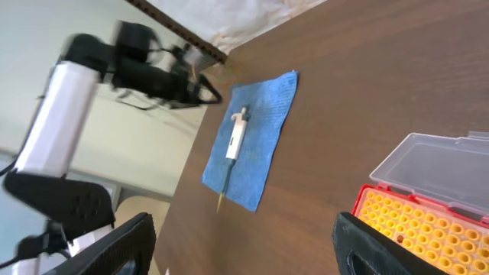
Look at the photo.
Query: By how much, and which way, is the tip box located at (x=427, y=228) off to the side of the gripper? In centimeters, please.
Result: 15.2 to the right
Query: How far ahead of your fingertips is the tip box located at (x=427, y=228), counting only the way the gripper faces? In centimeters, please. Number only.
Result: 7.6
